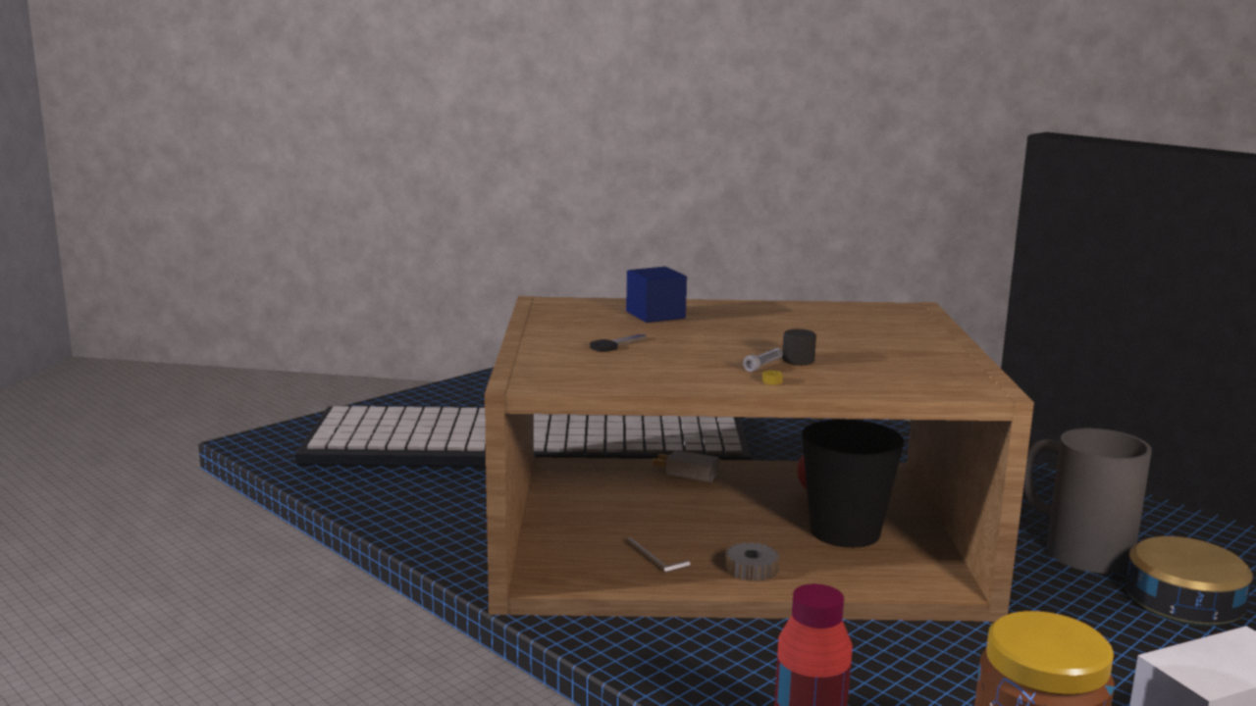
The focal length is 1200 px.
- Compare the bottle at pixel <813, 650> with the block at pixel <655, 294>: which one is closer to the camera?
1) the block 2) the bottle
- 2)
- camera to point <727, 579> distance pls
1) 205 mm 2) 908 mm 3) 98 mm 4) 432 mm
- 2)
- Estimate the distance between the camera and the gear at pixel <752, 561>.
1) 529 mm 2) 909 mm
- 2)
